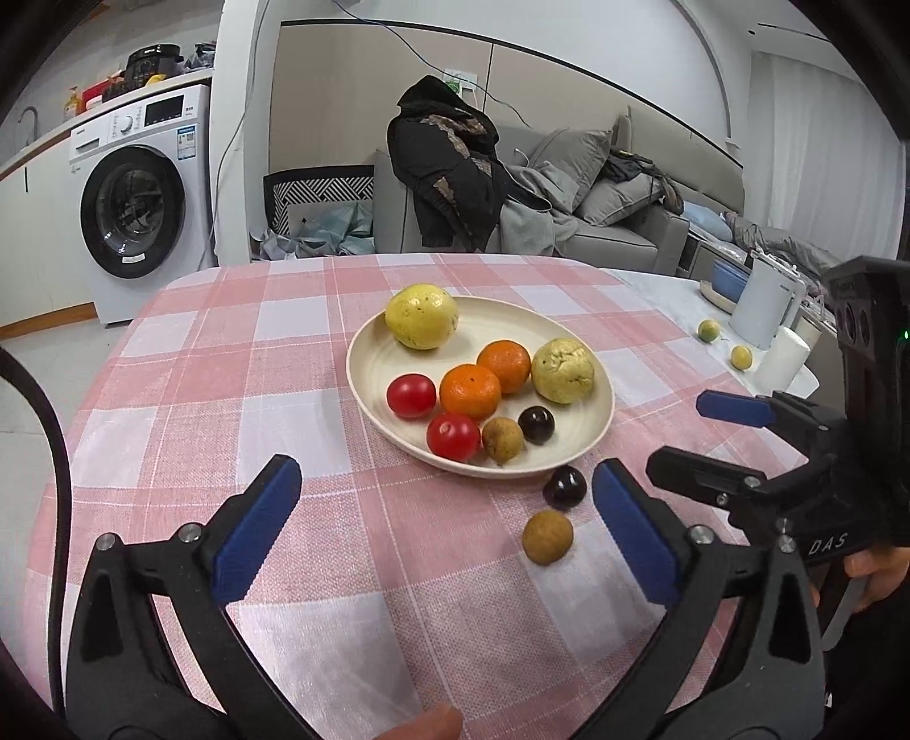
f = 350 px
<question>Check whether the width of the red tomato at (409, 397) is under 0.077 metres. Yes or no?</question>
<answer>Yes</answer>
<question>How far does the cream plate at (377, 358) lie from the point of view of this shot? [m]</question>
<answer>I'd say 0.265 metres.</answer>
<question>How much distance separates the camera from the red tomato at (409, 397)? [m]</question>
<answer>Somewhere near 0.208 metres.</answer>
